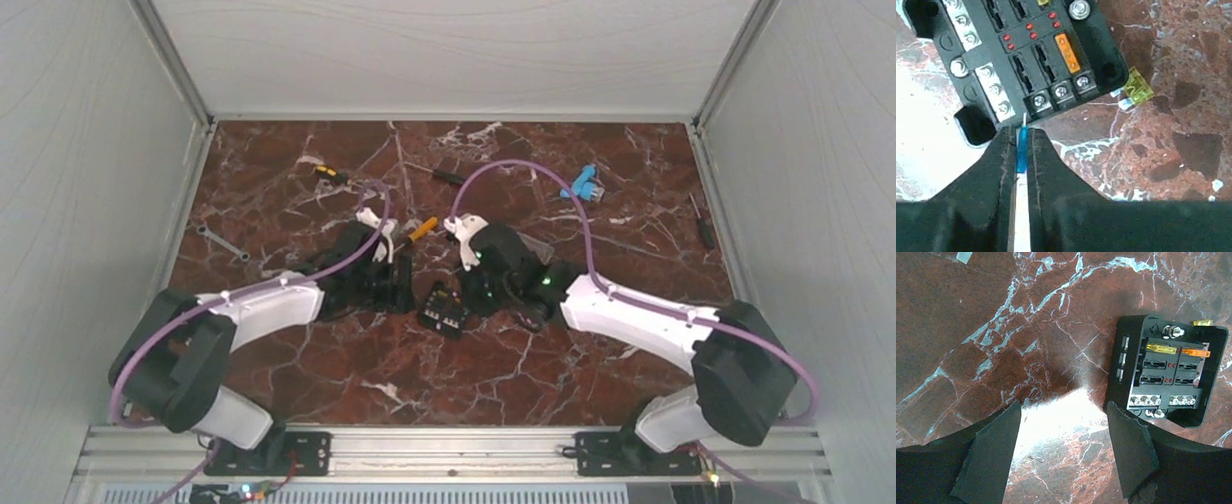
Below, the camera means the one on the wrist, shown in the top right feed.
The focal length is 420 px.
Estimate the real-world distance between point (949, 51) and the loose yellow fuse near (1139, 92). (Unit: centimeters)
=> about 10.4 centimeters
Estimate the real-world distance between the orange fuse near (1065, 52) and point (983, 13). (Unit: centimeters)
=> about 4.5 centimeters
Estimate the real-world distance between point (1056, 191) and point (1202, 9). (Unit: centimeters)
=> about 16.7 centimeters
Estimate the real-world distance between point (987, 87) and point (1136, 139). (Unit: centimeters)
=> about 8.6 centimeters
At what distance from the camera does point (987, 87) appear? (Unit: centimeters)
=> about 20.9 centimeters
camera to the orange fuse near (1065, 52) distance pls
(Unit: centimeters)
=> about 19.8 centimeters
